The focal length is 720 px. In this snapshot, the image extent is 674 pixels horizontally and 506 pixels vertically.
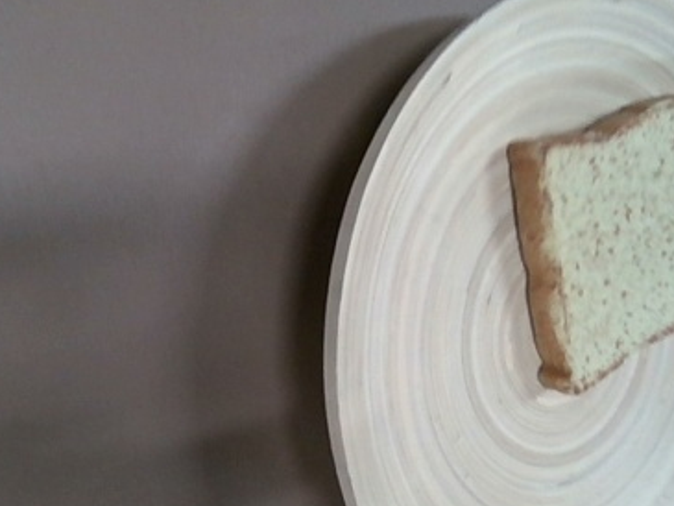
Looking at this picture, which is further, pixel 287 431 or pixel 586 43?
pixel 586 43

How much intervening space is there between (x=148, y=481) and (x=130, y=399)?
31mm

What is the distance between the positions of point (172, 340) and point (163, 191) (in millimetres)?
53

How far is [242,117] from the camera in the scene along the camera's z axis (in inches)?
10.51

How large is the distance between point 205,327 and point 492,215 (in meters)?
0.138

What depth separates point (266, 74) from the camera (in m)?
0.273

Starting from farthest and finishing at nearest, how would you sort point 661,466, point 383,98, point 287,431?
point 661,466, point 383,98, point 287,431

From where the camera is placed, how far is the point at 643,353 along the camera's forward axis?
387mm

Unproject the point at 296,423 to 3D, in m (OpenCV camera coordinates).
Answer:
(-0.016, 0.068, 0.280)

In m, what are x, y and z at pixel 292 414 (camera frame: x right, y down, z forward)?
(-0.018, 0.064, 0.279)

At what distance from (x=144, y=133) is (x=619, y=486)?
0.293 m

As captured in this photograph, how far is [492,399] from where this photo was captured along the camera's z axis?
12.77 inches

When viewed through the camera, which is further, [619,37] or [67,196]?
[619,37]

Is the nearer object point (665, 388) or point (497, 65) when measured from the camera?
point (497, 65)

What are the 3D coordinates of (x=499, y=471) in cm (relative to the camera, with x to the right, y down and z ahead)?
(7.3, 9.9, 32.2)

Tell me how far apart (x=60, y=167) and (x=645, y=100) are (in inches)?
10.44

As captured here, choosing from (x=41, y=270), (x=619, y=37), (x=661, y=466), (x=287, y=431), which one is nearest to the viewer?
(x=41, y=270)

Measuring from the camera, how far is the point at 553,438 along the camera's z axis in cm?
34.9

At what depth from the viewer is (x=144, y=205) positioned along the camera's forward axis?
0.803ft

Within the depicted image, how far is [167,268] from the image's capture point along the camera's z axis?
249mm

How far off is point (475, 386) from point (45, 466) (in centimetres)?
18.4

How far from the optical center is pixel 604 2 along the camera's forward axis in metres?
0.322

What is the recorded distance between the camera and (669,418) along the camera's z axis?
39.1cm
